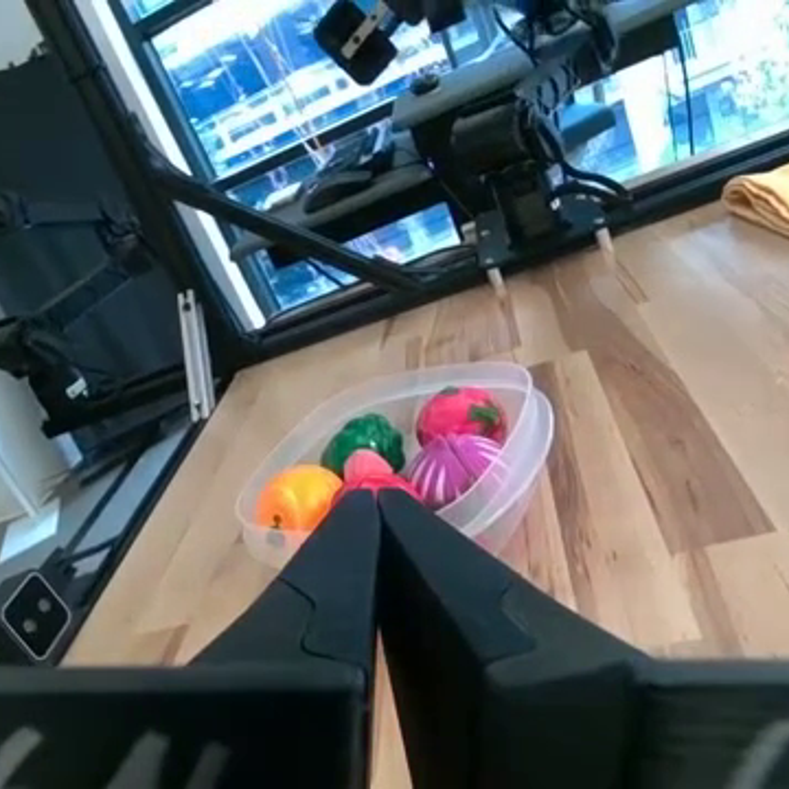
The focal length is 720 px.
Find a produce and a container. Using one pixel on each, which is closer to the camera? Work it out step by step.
Produce: at (296, 494), depth ~ 38.8 cm
Container: at (487, 511), depth ~ 33.4 cm
Comparison: 33.4 < 38.8
Closer: container
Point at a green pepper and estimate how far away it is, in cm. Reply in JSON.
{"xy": [371, 435], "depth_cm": 42.1}
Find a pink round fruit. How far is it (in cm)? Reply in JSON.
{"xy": [454, 459], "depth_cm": 37.2}
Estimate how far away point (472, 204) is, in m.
0.732
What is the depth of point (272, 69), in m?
3.498
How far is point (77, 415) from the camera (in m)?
0.913
